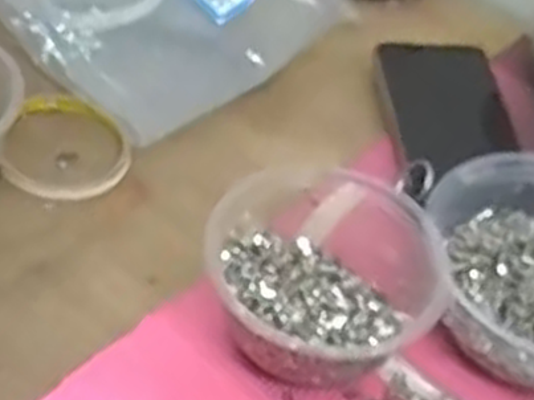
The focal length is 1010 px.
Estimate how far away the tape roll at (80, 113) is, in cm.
61.5
